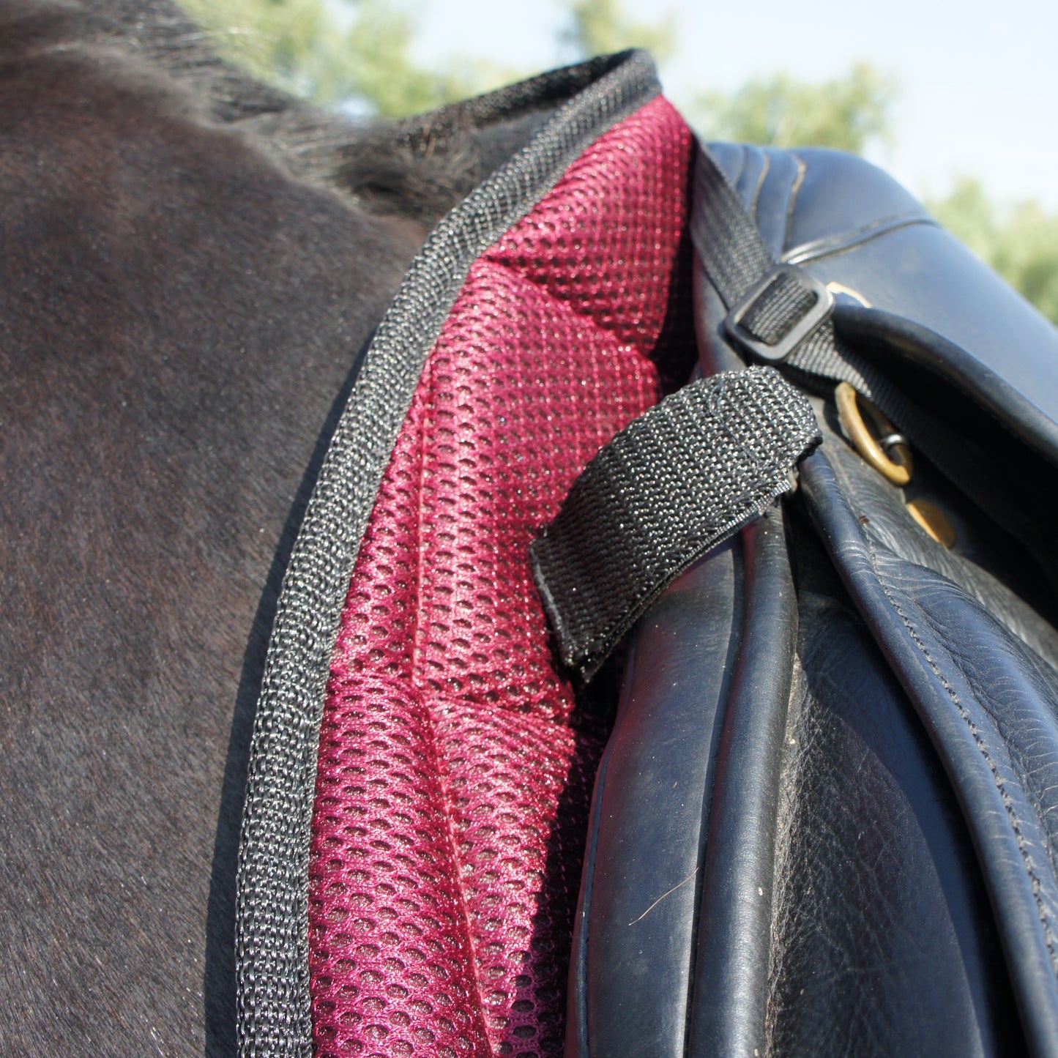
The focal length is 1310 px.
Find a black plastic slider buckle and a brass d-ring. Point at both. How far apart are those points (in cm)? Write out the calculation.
Black plastic slider buckle: at (793, 325), depth ~ 39.6 cm
Brass d-ring: at (870, 439), depth ~ 39.3 cm
Offset in the image plane ~ 4.1 cm
Depth offset = 39.6 - 39.3 = 0.3 cm
Straight-line distance = sqrt(offset in the image plane**2 + depth offset**2) = sqrt(4.1**2 + 0.3**2) = 4.1 cm
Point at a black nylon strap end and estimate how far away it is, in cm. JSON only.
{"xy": [665, 503], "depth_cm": 36.6}
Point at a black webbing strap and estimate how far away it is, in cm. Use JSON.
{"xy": [808, 332], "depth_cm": 39.5}
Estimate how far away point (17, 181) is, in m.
0.415
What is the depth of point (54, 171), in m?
0.419
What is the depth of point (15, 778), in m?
0.343
